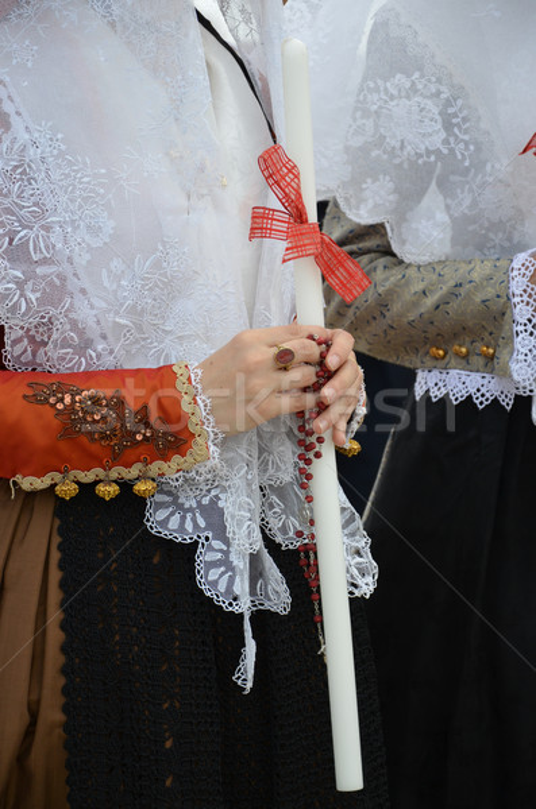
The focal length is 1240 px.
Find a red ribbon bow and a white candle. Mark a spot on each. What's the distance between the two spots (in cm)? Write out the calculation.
Red ribbon bow: at (303, 228), depth ≈ 113.3 cm
White candle: at (326, 465), depth ≈ 115.2 cm
Difference across the image ≈ 22.0 cm
Depth difference = 115.2 - 113.3 = 1.9 cm
Straight-line distance = √(difference across the image² + depth difference²) = √(22.0² + 1.9²) = 22.1 cm
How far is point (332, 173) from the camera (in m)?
1.570
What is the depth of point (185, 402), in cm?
115.4
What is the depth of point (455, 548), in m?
1.542
